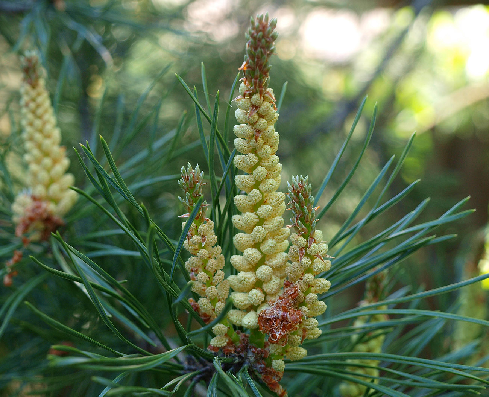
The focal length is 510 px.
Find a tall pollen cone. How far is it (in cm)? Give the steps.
Pixel: (257, 186)
Opposite edges: (257, 330), (259, 17)
Size in the image = √((259 - 257)² + (330 - 17)²) = 313 px
Actual size ≈ 8.8 cm
Distance from the camera = focal length × actual size / size in the image = 510 × 8.8 / 313 = 14.3 cm
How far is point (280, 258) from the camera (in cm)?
14.8
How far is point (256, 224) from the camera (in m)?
0.15
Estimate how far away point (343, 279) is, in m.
0.17
